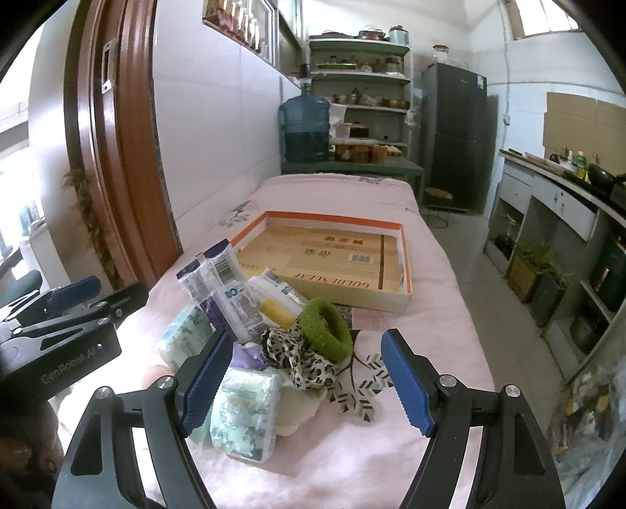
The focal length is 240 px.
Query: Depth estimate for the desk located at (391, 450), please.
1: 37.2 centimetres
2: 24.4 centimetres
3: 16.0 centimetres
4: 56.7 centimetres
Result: 3
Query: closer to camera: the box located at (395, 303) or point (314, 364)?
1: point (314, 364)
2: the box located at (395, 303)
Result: 1
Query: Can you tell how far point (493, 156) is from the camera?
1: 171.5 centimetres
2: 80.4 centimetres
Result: 1
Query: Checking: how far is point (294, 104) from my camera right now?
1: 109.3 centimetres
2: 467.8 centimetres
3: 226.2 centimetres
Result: 1
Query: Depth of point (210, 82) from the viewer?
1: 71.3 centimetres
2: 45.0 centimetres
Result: 2
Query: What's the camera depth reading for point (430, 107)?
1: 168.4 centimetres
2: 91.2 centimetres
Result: 1
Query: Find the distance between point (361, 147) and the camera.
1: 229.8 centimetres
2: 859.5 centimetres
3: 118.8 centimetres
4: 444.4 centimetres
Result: 3
